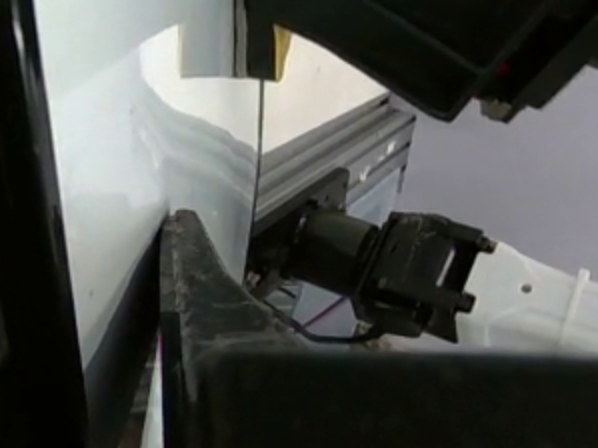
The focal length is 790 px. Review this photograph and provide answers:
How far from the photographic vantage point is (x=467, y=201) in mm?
898

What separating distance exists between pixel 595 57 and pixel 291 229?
0.39m

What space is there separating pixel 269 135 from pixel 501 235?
0.41 m

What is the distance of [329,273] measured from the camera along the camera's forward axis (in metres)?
0.64

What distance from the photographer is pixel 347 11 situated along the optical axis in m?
0.26

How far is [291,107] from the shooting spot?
1.909 feet

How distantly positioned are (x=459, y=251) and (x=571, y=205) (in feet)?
1.02

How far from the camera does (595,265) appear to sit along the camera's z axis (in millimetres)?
865

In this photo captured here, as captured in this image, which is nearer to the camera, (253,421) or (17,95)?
(253,421)

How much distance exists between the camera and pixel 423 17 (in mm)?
261

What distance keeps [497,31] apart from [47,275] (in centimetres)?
22.1

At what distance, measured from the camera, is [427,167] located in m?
0.91

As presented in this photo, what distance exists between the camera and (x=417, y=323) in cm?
58.9

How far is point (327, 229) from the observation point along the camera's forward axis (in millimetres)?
637

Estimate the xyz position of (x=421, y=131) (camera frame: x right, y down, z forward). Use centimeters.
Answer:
(13.0, -10.4, 89.4)

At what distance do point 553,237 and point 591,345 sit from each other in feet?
1.12

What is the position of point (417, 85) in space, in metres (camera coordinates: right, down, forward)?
(0.039, -0.048, 0.276)

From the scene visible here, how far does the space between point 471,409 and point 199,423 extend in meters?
0.01

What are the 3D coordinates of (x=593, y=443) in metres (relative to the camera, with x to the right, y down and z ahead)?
(0.012, 0.009, 0.037)
